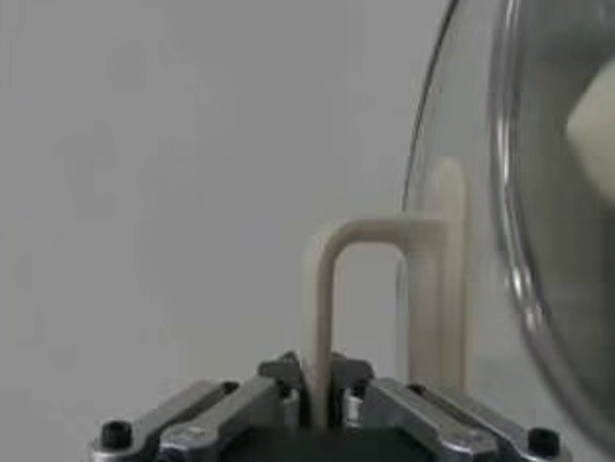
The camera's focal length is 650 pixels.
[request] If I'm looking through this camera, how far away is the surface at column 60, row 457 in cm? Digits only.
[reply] 56.1
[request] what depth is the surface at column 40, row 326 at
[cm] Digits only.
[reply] 55.8
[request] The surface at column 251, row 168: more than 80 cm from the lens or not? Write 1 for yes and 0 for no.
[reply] 0
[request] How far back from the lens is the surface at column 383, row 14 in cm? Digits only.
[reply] 56.0
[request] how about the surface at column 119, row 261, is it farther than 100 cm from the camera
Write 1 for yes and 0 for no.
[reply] 0
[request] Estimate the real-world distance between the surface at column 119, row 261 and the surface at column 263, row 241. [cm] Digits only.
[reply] 12.6
